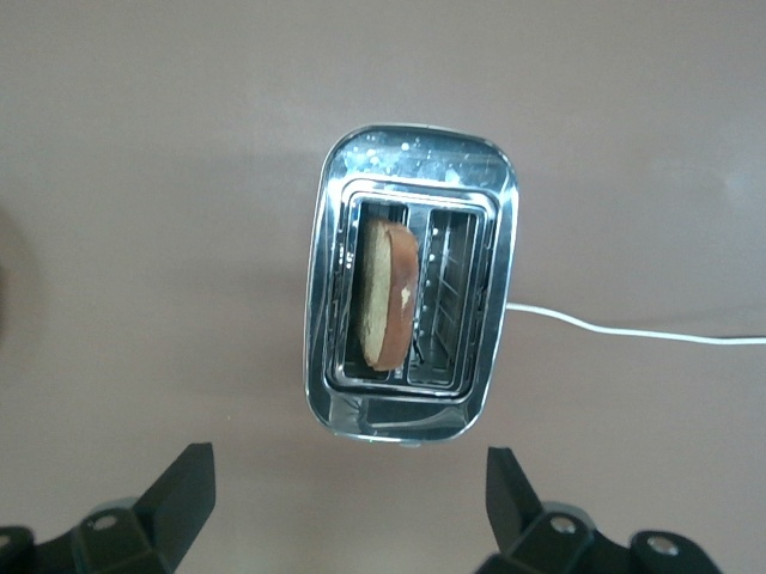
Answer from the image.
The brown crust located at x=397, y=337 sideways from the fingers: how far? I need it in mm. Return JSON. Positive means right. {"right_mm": 20}
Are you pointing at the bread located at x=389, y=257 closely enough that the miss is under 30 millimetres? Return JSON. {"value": false}
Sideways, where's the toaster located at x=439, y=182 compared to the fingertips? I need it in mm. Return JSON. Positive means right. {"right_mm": 52}
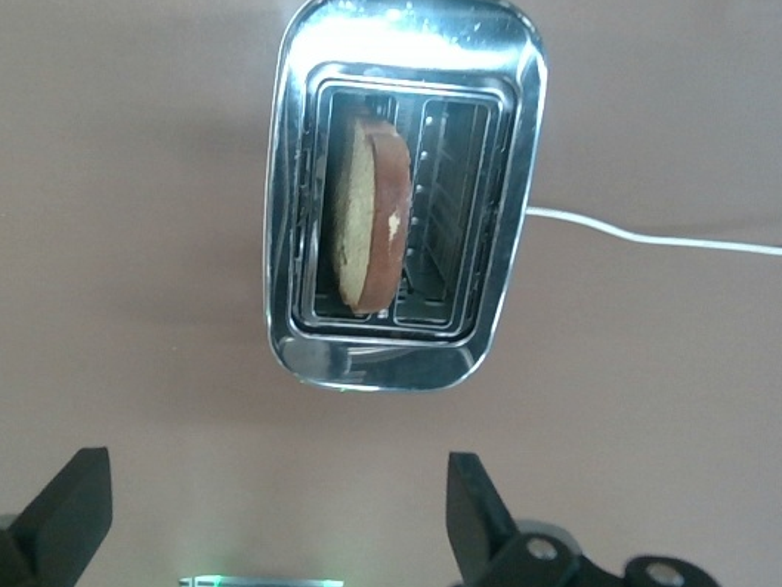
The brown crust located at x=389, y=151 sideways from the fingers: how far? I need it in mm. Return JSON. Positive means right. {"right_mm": 46}
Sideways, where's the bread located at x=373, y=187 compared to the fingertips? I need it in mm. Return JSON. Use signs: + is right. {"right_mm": 37}
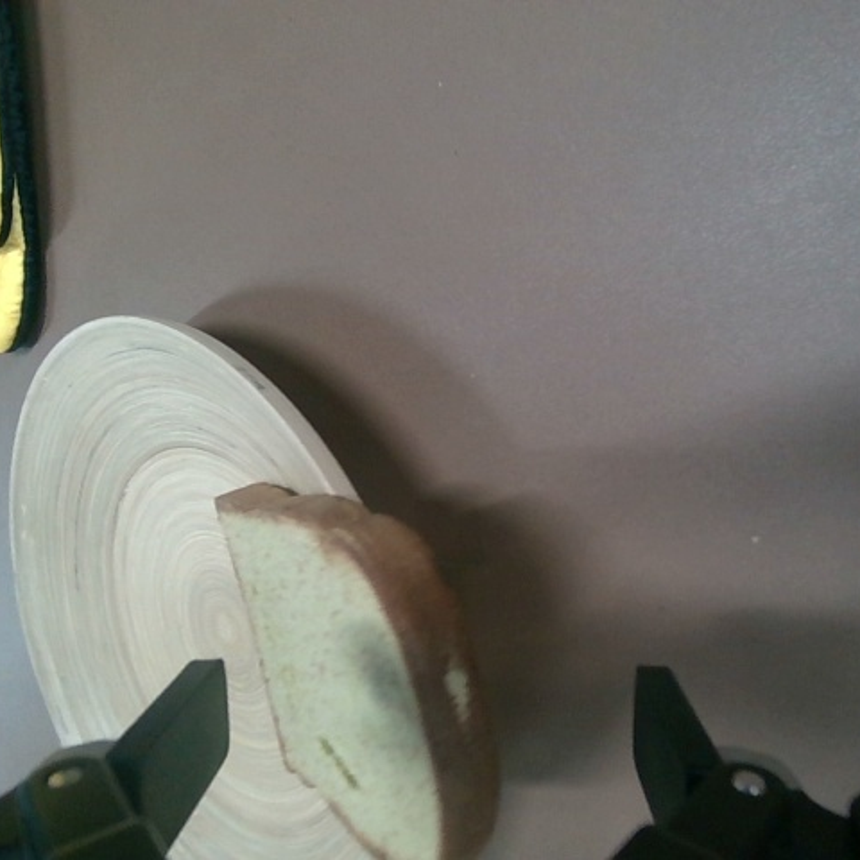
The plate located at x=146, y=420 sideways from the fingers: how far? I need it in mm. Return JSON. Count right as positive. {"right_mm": -142}
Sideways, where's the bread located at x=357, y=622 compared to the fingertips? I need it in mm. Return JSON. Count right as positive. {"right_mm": -23}
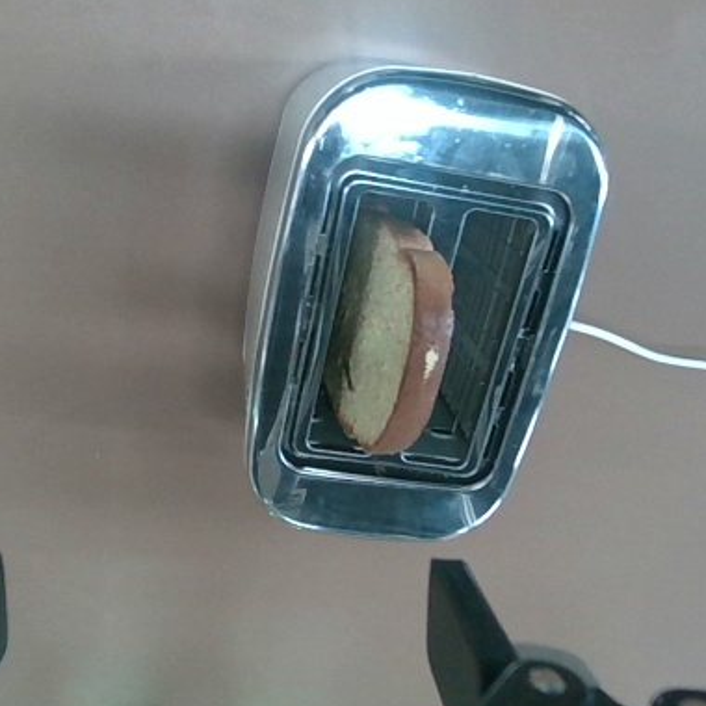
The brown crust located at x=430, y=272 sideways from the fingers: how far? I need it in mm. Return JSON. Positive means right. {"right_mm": 80}
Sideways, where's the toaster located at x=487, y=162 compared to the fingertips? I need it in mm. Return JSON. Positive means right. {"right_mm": 113}
